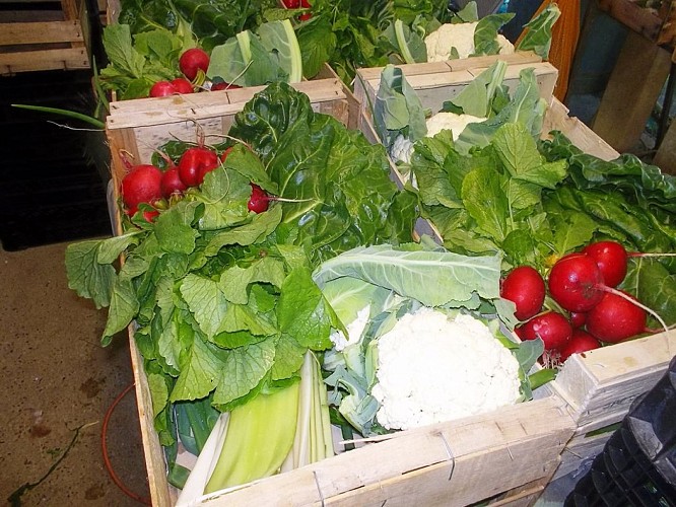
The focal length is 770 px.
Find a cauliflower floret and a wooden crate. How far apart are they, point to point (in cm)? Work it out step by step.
Cauliflower floret: at (442, 370), depth ≈ 77.7 cm
Wooden crate: at (205, 116), depth ≈ 100.8 cm
Difference across the image ≈ 40.9 cm
Depth difference = 100.8 − 77.7 = 23.1 cm
Distance = √(difference across the image² + depth difference²) = √(40.9² + 23.1²) = 47.0 cm
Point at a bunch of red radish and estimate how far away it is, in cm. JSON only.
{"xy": [578, 300], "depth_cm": 84.3}
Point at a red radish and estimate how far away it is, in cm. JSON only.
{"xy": [616, 317], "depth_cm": 84.6}
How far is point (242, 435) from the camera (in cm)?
80.7
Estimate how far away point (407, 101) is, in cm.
104.5
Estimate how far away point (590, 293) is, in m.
0.839
